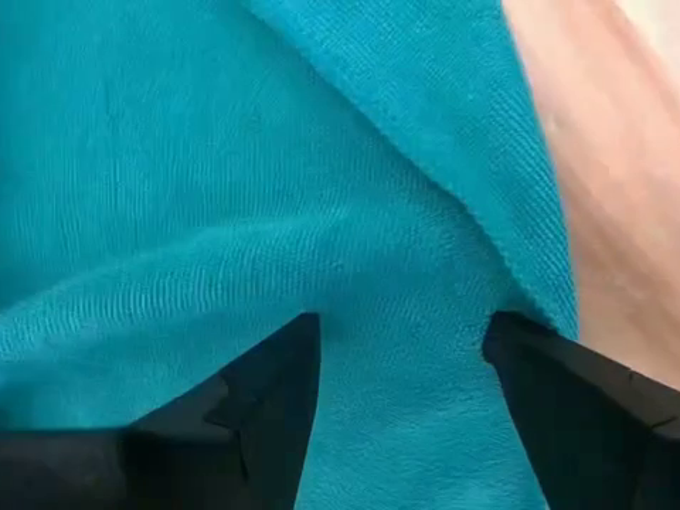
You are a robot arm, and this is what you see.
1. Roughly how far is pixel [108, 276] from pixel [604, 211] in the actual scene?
11.8 cm
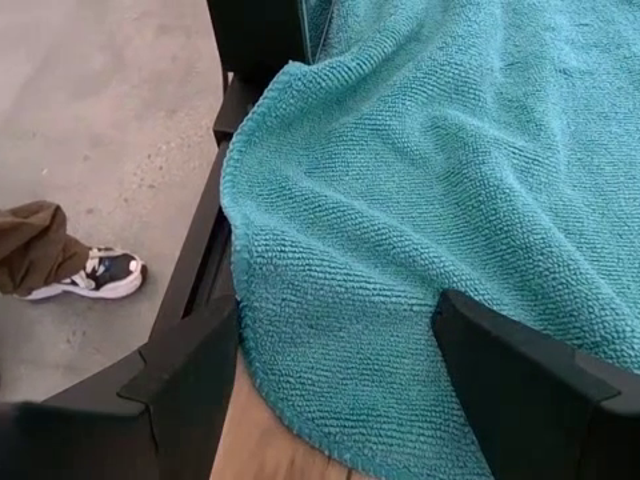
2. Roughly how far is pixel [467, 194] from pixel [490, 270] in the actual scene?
2.4 cm
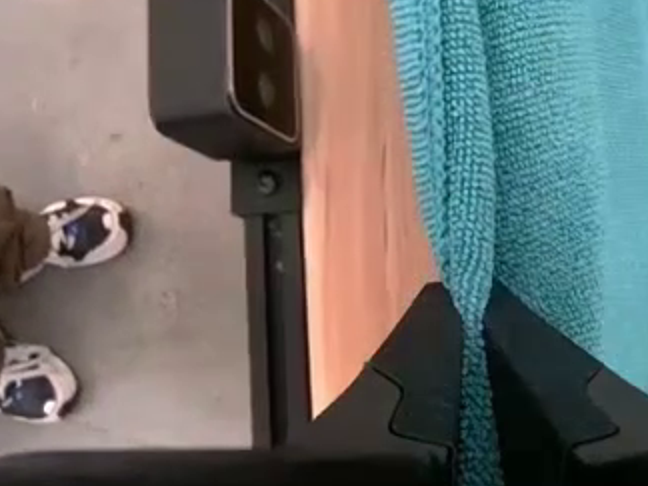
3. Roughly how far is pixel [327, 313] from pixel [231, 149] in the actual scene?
6.3 cm
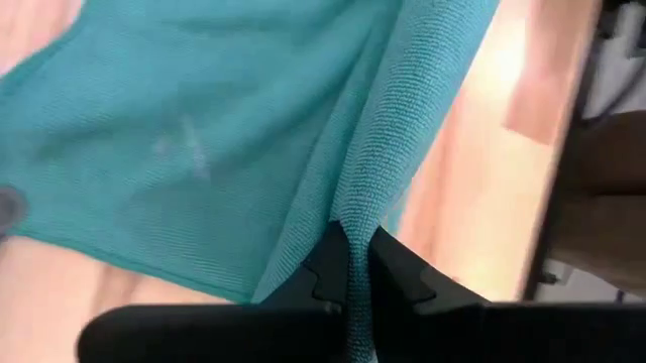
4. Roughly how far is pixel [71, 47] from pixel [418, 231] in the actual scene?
16.4 cm
